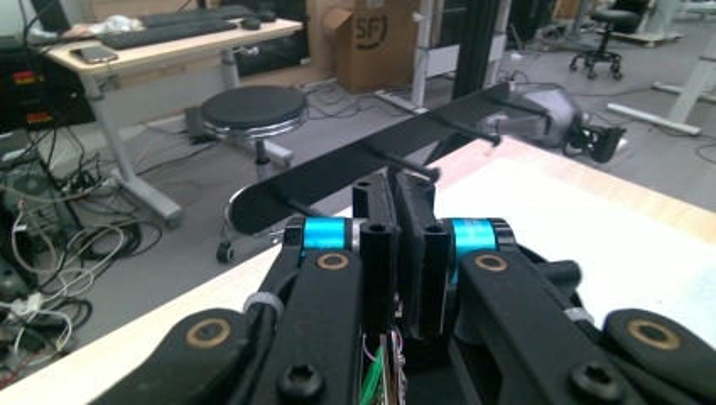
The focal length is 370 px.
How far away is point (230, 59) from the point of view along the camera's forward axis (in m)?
1.667

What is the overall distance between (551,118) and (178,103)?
1721 mm

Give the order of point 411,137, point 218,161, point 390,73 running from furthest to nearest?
point 390,73
point 218,161
point 411,137

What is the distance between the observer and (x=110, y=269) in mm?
1264

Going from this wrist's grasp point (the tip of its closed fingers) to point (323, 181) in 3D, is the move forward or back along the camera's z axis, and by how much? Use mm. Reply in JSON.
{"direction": "forward", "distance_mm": 72}

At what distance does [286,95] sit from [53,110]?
1.828 m

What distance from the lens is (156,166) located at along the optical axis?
1815mm

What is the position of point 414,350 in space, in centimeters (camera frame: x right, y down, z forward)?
(4.3, 11.3, 28.1)

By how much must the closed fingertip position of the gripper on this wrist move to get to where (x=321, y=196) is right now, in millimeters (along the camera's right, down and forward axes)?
(-28, -10, 74)

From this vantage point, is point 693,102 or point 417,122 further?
point 693,102

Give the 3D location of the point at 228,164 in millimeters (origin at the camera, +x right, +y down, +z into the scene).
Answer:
(-647, -190, 1831)

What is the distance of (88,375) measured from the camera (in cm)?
30.2

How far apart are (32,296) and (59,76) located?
1489 mm

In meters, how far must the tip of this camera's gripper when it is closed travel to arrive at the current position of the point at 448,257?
0.034

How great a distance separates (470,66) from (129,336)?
1.240 m

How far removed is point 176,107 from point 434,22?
1549 mm

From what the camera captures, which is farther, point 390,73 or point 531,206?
point 390,73

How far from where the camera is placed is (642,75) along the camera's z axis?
2.919 meters

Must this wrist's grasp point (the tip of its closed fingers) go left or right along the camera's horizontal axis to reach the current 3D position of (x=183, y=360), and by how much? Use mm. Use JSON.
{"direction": "left", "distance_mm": 35}

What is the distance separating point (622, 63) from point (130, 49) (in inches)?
146.51

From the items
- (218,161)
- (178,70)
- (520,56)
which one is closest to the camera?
(178,70)

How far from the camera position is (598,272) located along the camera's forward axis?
38.3 cm

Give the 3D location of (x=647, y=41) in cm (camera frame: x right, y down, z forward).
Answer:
(296.1, -165.1, 372.1)

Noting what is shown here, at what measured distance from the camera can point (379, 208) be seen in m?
0.094

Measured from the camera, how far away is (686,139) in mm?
2031

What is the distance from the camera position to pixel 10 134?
1.334 metres
